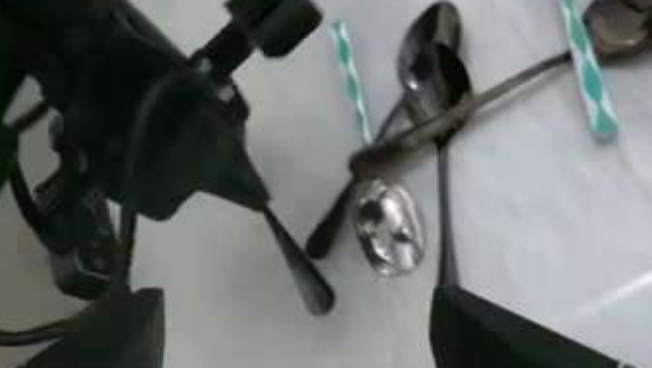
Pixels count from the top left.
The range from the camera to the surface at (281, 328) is 37.1 centimeters.
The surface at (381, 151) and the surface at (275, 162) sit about 7.8 centimeters from each other.
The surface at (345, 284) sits 36.6 centimeters from the camera.
